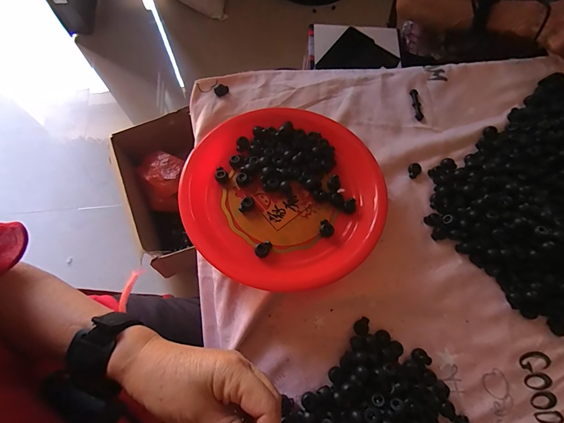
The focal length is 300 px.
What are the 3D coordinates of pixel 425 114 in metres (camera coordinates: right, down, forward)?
(0.227, -0.154, 0.482)

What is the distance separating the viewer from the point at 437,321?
38.8 centimetres

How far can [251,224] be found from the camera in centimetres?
39.3

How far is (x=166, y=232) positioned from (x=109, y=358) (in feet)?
2.104

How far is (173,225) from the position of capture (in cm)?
86.3

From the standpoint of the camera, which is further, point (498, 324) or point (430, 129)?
point (430, 129)

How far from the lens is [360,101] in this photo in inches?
18.98

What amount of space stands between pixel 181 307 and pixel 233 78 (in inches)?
14.08

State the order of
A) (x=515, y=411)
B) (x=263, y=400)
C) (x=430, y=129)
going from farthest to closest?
1. (x=430, y=129)
2. (x=515, y=411)
3. (x=263, y=400)

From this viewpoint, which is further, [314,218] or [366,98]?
[366,98]

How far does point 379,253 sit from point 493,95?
33.7 cm

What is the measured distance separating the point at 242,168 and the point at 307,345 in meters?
0.242

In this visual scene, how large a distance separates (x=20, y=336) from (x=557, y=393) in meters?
0.578

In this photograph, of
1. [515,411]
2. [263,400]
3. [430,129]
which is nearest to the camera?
[263,400]

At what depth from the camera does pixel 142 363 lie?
24.8cm

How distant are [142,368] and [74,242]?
2.703 ft

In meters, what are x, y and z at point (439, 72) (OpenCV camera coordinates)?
(0.262, -0.231, 0.507)

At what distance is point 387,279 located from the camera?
0.403 metres

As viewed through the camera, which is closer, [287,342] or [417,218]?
[287,342]

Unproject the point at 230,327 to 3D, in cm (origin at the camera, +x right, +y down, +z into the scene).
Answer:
(-6.3, 14.1, 37.0)

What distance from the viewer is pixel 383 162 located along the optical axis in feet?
1.494

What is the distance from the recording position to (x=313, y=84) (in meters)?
0.488

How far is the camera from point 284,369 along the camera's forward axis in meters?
0.365
